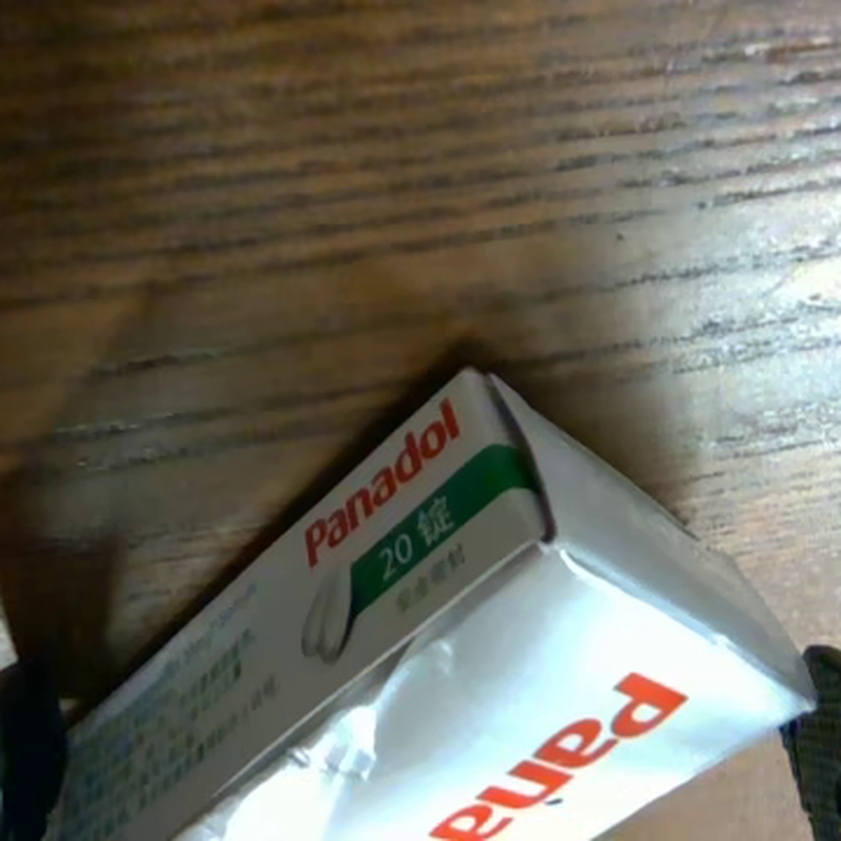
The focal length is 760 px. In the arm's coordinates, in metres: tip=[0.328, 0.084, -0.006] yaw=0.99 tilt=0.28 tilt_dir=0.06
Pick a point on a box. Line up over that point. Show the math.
Box: pixel (487, 657)
Where the gripper would land: (410, 623)
Gap right in the image ≈ 0.003 m
Gap up in the image ≈ 0.028 m, after correcting for the viewing angle (in raw pixels, the point is below the landing spot)
Image right, in the arm's axes = (cos(yaw), sin(yaw)) = (cos(0.99), sin(0.99)) = (0.549, 0.836)
Image up, in the arm's axes = (-sin(yaw), cos(yaw)) = (-0.836, 0.549)
Move = gap right * image right + gap up * image up = 0.003 * (0.549, 0.836) + 0.028 * (-0.836, 0.549) = (-0.022, 0.018) m
Target = tip + move = (0.328, 0.084) + (-0.022, 0.018) = (0.306, 0.102) m
Length of the move = sqrt((-0.022)^2 + 0.018^2) = 0.028 m
Lined up already (within 0.02 m)? 0.028 >= 0.02, so no
